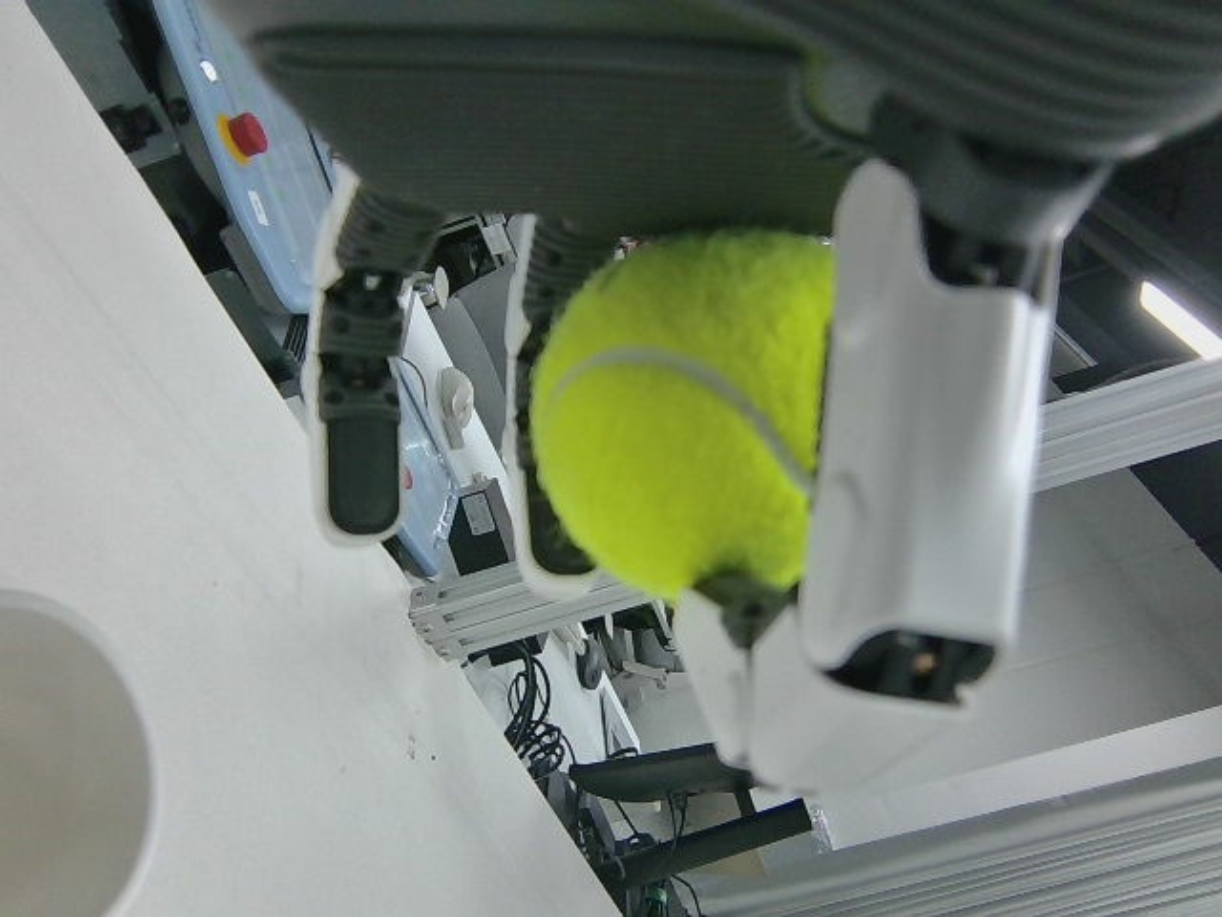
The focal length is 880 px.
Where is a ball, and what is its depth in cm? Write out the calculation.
Pixel: (697, 411)
Edge pixels: (656, 595), (693, 236)
Size in the image = sqrt((693 - 656)**2 + (595 - 236)**2) = 361 px
True size ~ 4.6 cm
Distance from the camera = focal length * true size / size in the image = 880 * 4.6 / 361 = 11.2 cm
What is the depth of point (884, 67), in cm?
6.1
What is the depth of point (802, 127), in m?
0.086
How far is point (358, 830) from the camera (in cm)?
52.3
